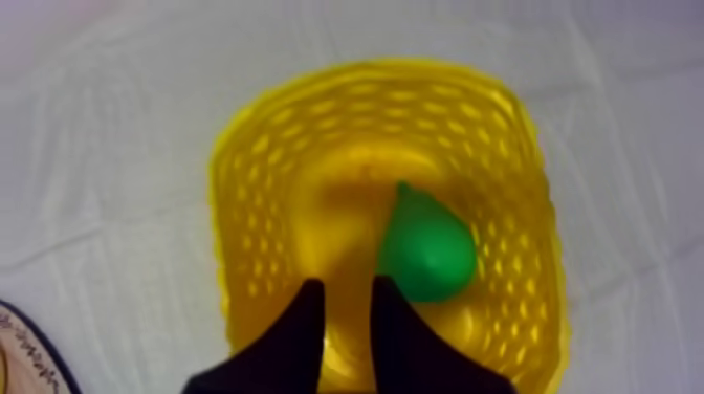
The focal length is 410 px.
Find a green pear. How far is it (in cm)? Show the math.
Location: (424, 252)
Edge pixels: (384, 234), (477, 262)
Span in pixels = √((477 - 384)² + (262 - 234)²) = 97 px
Physical span ≈ 6.3 cm
Depth = focal length × physical span / span in pixels = 410 × 6.3 / 97 = 26.6 cm
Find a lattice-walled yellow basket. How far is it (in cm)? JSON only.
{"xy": [253, 157], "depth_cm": 22.8}
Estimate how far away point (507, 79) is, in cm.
32.3
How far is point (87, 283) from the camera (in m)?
0.290
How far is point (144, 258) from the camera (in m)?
0.295
